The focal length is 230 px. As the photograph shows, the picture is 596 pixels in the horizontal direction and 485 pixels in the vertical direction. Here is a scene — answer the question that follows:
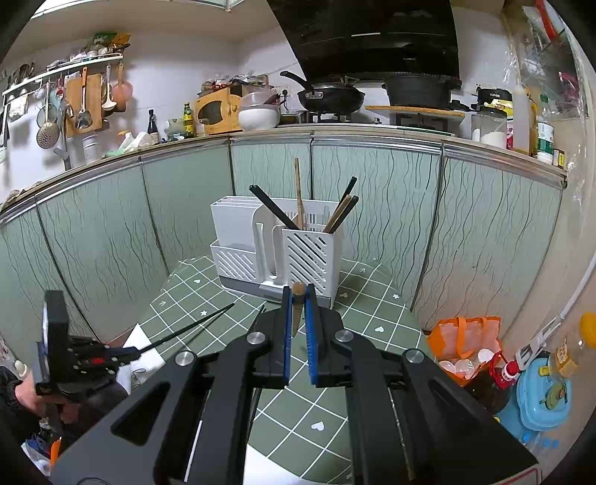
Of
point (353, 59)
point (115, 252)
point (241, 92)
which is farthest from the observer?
point (241, 92)

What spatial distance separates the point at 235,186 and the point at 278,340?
107.5 centimetres

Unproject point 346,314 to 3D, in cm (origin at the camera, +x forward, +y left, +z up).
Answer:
(39.4, -9.2, -13.8)

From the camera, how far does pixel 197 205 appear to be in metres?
0.94

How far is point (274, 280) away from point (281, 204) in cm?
13.9

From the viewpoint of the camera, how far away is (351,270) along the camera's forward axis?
51.5cm

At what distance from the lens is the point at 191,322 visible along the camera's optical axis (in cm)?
37.5

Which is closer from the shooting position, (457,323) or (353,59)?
(457,323)

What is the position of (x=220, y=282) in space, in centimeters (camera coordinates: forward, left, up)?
(48.8, 16.9, -9.8)

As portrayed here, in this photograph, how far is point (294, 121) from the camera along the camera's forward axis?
1.06m

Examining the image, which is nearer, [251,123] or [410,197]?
[410,197]

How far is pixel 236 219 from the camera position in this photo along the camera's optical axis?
400 millimetres

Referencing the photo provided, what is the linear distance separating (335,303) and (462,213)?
0.46m

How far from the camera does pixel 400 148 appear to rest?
1.940 ft

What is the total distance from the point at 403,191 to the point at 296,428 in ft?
2.16

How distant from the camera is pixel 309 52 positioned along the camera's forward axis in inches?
37.51

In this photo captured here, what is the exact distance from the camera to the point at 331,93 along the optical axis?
818 millimetres

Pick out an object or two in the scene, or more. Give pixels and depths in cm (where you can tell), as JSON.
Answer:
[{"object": "light wooden chopstick", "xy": [297, 309]}, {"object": "orange plastic bag", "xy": [463, 335], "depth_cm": 47.9}]
